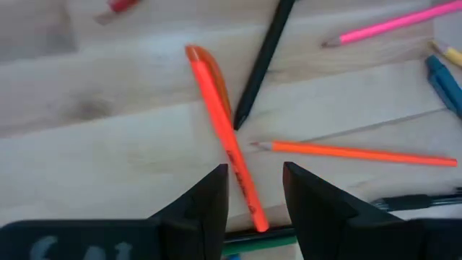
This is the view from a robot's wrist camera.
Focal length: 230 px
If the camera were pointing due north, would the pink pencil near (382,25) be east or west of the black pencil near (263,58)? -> east
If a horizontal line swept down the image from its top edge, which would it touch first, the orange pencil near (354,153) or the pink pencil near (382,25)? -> the pink pencil
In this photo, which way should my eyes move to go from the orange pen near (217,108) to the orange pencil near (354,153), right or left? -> right
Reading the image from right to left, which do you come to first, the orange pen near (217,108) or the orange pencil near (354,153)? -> the orange pencil
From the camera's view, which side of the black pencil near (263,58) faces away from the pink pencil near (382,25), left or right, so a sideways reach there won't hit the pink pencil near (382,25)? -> left
